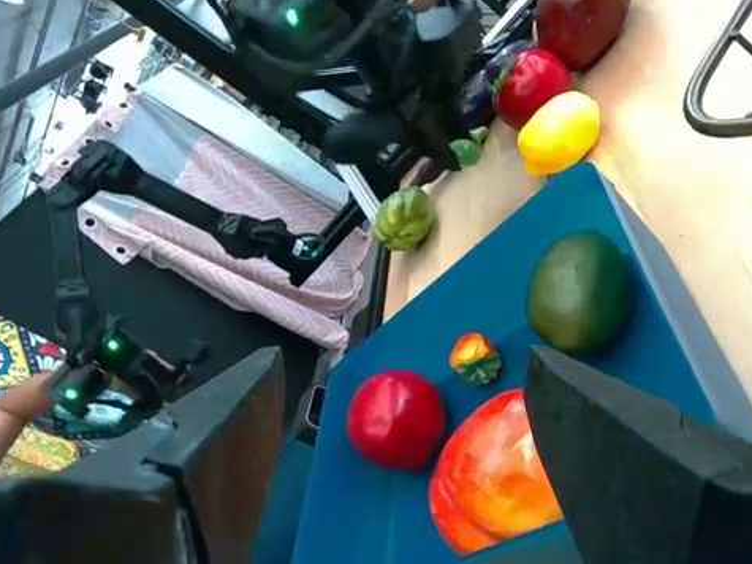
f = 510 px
the red tomato near <396, 407>_width (inches): 2.5
